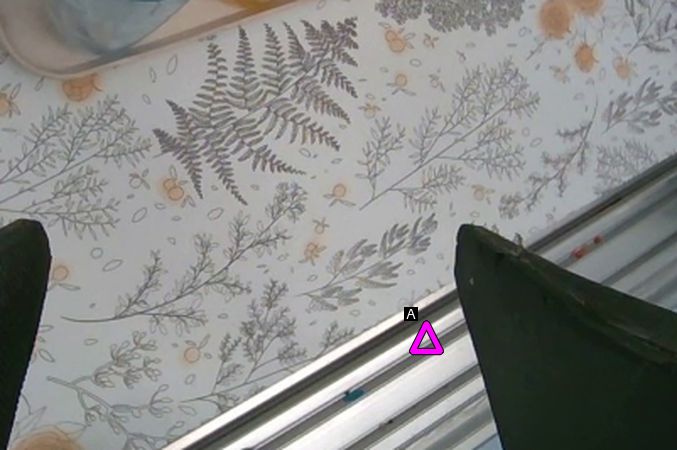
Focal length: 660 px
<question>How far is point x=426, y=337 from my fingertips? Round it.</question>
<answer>32 cm from the fingertips.</answer>
